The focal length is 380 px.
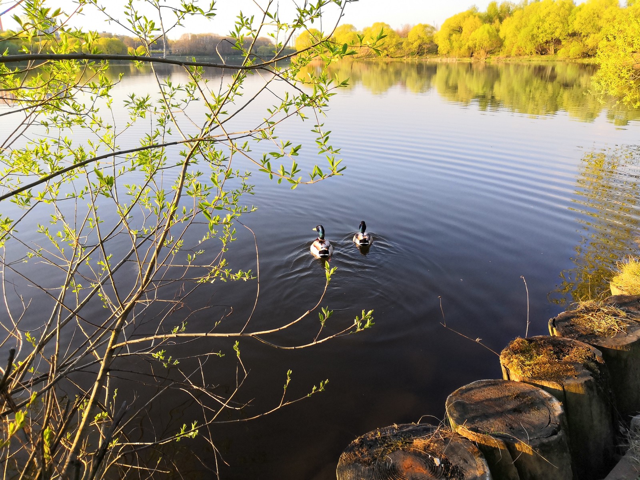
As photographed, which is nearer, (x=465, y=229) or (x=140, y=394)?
(x=140, y=394)

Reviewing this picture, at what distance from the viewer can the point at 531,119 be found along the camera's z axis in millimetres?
23484

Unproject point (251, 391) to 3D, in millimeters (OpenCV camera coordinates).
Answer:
(-1078, 2378, 5957)

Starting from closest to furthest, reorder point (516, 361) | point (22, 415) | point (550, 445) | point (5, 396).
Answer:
point (22, 415), point (5, 396), point (550, 445), point (516, 361)

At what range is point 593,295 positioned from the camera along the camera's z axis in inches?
314

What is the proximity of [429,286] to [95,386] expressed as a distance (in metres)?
6.97

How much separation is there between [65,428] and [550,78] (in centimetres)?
5497

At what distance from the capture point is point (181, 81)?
139ft

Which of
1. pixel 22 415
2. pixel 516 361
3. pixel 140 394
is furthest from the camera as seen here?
pixel 140 394

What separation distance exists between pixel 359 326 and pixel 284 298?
4.88m

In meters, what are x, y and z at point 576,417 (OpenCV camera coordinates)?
(2.83, 1.97, 4.20)

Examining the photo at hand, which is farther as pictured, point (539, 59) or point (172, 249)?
point (539, 59)

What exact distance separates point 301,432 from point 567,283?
679 cm

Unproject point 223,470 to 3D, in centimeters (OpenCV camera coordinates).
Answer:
(-125, 299, 492)

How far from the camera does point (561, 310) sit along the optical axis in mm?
7645

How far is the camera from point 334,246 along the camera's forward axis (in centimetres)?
1046

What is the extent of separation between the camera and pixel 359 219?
11.9m

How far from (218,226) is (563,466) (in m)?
9.32

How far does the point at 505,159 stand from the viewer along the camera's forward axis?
1636 cm

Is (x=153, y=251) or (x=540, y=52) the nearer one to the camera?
(x=153, y=251)

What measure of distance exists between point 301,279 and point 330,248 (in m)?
1.42

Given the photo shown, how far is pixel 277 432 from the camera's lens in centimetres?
536

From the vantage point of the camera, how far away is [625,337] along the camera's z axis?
4.77 meters
